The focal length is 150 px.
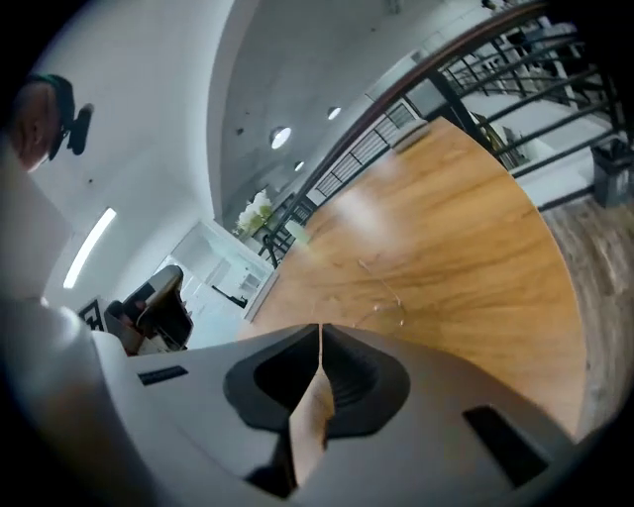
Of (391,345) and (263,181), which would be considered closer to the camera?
(391,345)

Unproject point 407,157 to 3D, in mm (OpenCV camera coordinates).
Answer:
(265, -290, 370)

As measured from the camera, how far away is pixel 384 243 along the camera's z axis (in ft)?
0.754

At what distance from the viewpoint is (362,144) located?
497.1 cm

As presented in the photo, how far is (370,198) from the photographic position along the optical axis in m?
0.400

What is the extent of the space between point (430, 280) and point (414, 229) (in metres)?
0.091

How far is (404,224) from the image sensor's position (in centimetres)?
21.7

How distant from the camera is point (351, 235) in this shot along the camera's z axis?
350mm

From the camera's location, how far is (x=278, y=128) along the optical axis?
2.322 m

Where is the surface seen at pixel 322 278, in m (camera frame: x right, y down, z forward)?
(0.006, 0.055, 0.328)

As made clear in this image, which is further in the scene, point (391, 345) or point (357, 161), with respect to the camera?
point (357, 161)

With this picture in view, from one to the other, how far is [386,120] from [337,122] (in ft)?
5.754

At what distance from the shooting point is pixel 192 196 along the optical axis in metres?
2.378

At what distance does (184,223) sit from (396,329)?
3.501 metres

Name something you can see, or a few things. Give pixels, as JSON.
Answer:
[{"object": "glasses", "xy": [399, 302]}]

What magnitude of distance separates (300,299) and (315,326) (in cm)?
26.1

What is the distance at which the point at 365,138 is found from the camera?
473.4cm

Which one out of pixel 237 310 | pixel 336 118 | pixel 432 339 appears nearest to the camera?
pixel 432 339
